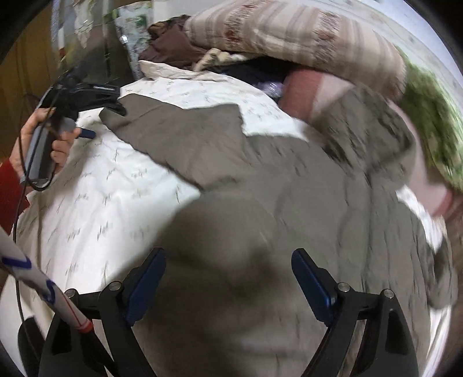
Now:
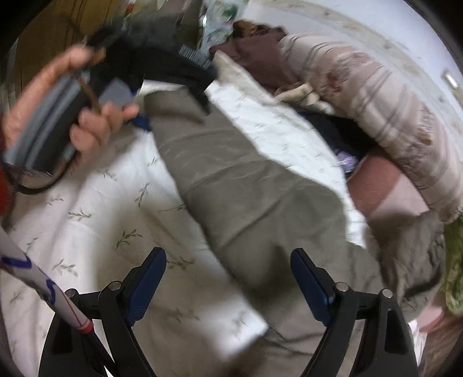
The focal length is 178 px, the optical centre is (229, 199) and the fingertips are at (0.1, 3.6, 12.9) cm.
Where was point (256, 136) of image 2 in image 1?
[184, 101]
